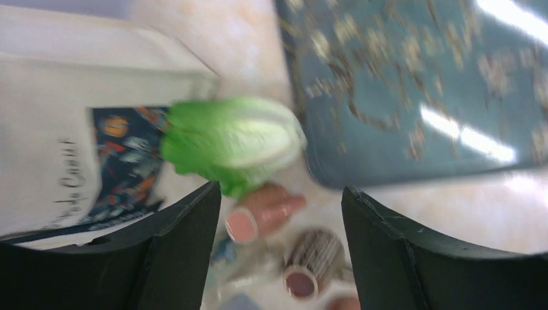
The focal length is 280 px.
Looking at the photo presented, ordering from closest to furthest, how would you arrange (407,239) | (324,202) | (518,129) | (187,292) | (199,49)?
(407,239) < (187,292) < (518,129) < (324,202) < (199,49)

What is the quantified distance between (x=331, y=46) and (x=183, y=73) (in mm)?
196

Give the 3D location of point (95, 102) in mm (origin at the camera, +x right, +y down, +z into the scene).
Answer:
(-201, -58, 303)

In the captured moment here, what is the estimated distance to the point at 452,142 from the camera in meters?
0.300

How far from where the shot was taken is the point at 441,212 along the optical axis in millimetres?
318

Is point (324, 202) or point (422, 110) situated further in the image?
point (324, 202)

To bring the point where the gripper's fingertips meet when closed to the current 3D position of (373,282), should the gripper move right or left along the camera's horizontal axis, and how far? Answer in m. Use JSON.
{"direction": "right", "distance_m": 0.034}

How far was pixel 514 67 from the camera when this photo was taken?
0.269m

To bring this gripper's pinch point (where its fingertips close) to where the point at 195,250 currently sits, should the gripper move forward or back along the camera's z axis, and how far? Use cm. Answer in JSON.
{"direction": "back", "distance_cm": 4.1}

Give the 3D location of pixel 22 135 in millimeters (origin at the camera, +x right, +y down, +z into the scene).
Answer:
(-235, -18, 253)

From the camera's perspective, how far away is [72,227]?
36.9cm

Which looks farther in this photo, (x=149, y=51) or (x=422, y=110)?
(x=149, y=51)

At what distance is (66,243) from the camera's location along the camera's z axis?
0.427 metres

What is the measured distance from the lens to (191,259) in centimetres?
10.4

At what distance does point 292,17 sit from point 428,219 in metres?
0.298

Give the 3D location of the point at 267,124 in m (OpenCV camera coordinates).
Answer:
(-0.012, -0.034, 0.309)

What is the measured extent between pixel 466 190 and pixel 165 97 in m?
0.380

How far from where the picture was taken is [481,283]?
4.9cm

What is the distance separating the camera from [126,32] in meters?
0.385

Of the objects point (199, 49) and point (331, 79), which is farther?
point (199, 49)

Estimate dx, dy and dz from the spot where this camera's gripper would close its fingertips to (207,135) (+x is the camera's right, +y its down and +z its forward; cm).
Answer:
(-8.3, -4.2, 17.7)

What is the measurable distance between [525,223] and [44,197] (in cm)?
49.6

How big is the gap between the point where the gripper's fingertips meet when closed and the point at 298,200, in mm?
228

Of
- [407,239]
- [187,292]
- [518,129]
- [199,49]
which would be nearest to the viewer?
[407,239]

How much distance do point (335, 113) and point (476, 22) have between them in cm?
16.7

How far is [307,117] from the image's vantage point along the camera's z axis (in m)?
0.363

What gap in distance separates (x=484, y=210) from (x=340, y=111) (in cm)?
19.1
